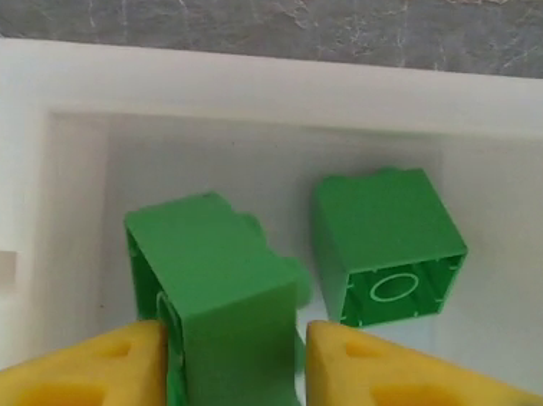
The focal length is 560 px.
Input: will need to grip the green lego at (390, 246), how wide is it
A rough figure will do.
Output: Just about 38 mm.
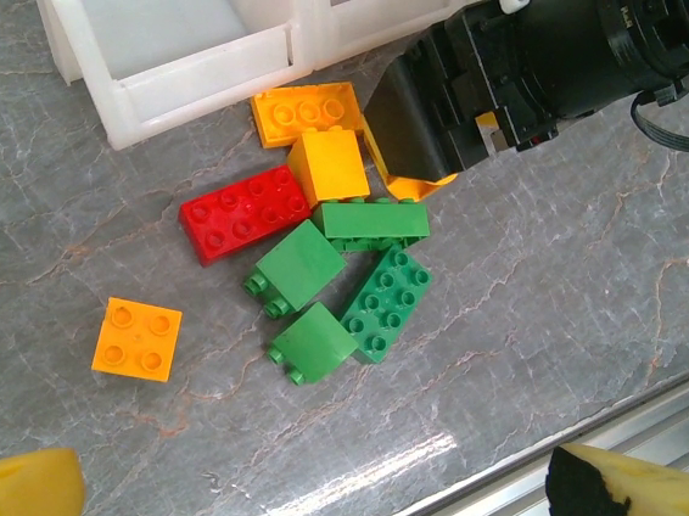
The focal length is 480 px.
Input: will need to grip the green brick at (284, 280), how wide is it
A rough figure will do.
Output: Just about 30 mm.
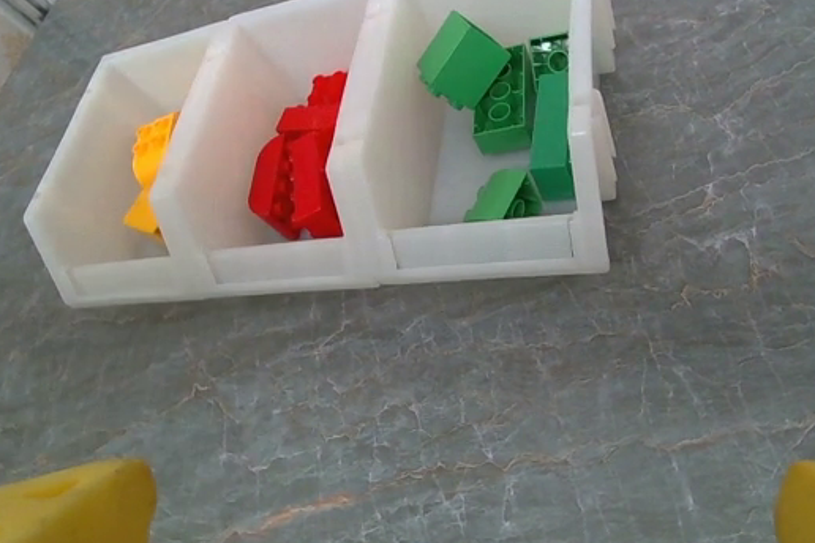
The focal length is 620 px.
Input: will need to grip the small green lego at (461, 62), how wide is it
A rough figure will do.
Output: Just about 41 mm.
